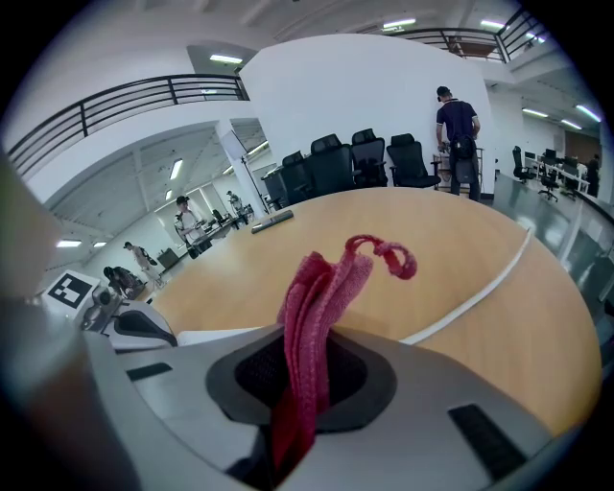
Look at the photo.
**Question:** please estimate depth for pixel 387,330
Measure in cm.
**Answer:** 12.0 centimetres.

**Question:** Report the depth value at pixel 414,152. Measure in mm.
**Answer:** 1501 millimetres.

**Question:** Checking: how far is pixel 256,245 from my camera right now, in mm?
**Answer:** 405 millimetres.

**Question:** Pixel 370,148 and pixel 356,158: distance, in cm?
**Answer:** 24.3 centimetres.

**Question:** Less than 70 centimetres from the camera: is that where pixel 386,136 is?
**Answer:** No.

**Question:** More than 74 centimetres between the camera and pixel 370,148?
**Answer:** Yes.

